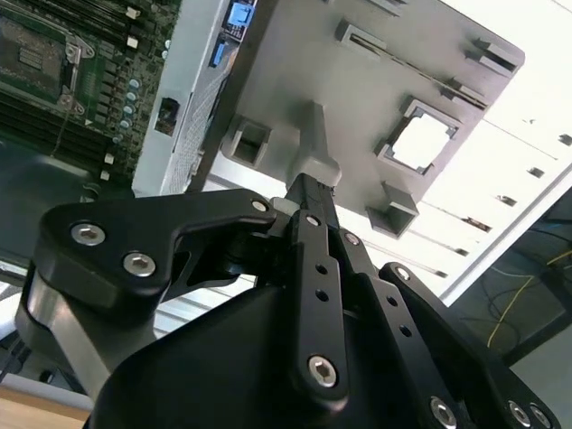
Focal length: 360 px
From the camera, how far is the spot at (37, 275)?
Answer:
2.9 in
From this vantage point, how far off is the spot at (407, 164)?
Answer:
14.0 in
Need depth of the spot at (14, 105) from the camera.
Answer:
13.2 in
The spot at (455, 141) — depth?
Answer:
13.9 in
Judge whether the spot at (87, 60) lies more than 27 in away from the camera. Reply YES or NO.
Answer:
NO
